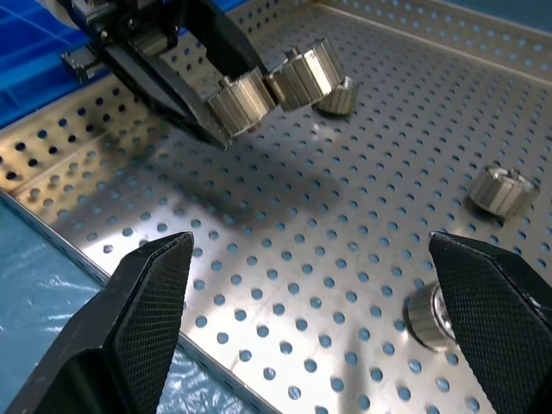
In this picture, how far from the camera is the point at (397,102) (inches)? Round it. Looks like 12 in.
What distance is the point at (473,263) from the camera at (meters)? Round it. I'd estimate 0.08 m.
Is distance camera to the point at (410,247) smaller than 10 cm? no
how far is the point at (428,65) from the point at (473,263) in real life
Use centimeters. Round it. They're about 33 cm apart.
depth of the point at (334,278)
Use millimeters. About 197 mm from the camera.
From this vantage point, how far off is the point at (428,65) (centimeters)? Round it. Approximately 35 cm.
